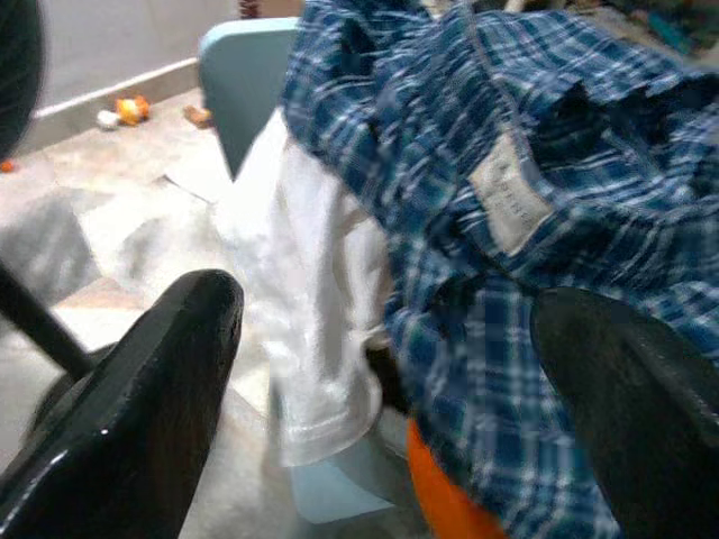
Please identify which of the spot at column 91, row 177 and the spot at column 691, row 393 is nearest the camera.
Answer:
The spot at column 691, row 393
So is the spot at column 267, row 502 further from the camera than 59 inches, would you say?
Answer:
No
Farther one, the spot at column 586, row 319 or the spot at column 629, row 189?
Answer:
The spot at column 629, row 189
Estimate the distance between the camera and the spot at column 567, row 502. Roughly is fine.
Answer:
6 inches
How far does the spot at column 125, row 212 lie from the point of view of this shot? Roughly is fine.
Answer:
41 inches
